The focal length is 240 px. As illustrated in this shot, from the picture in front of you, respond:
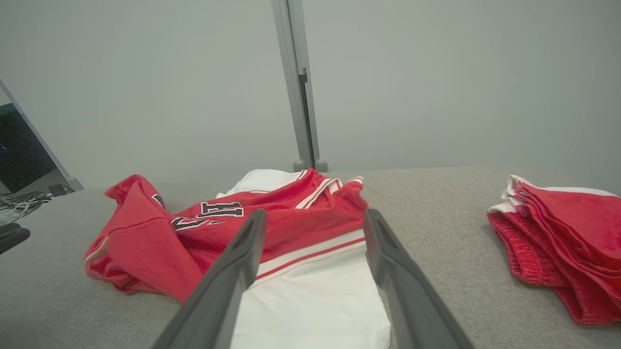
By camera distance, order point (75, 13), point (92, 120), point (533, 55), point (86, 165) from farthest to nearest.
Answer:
1. point (86, 165)
2. point (92, 120)
3. point (75, 13)
4. point (533, 55)

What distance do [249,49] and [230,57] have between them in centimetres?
6.0

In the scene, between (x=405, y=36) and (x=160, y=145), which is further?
(x=160, y=145)

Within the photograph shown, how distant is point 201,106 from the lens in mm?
731

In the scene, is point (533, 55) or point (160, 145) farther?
point (160, 145)

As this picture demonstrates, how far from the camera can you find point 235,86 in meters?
0.684

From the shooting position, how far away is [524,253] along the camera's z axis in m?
0.215

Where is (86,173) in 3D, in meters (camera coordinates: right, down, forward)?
(-0.909, -0.080, 0.957)

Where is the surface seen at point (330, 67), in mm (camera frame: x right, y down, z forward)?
(57, -325, 618)

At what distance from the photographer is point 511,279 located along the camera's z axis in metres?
0.216

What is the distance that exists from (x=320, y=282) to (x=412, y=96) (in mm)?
580

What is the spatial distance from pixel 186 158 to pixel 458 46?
2.844ft

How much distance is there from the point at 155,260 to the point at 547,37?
0.844 m

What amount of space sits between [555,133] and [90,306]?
1006 millimetres

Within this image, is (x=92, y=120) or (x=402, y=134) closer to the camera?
(x=402, y=134)

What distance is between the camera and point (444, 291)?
21.5 centimetres

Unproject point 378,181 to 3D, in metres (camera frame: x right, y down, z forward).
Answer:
(0.116, -0.019, 0.400)

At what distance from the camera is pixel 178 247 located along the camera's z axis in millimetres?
230

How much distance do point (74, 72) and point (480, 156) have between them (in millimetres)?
1261

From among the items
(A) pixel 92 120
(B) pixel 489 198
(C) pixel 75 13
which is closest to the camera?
(B) pixel 489 198

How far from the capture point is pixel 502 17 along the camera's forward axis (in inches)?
19.70

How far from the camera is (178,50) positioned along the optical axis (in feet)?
2.133

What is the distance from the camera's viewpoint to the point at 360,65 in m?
0.603
